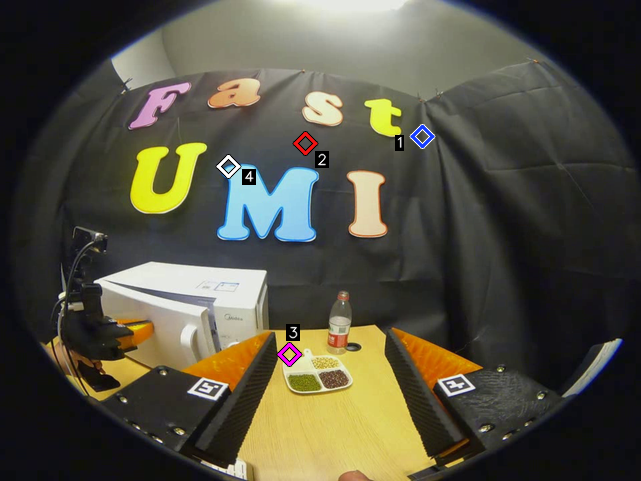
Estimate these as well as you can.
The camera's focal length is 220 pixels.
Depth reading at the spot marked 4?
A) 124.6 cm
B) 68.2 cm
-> B
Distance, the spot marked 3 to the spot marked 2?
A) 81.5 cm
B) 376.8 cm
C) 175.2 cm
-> A
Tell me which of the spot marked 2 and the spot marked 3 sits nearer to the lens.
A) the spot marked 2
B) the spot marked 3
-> B
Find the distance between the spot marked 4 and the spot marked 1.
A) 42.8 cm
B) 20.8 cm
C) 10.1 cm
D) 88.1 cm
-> D
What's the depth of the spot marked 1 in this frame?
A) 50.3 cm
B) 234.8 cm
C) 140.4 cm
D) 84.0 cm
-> D
